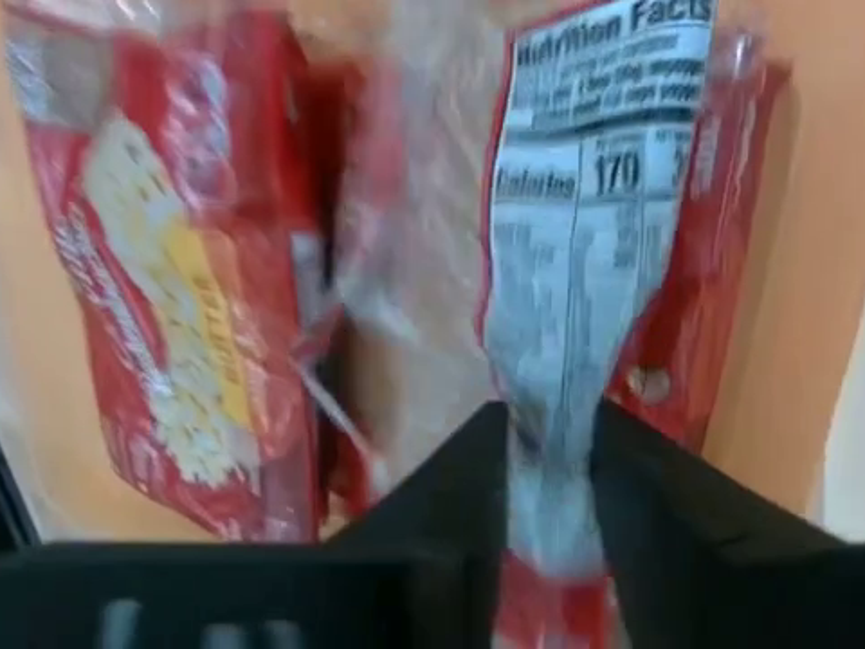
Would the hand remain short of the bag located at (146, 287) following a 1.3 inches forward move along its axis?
yep
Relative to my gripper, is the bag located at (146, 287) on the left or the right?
Left, no doubt.
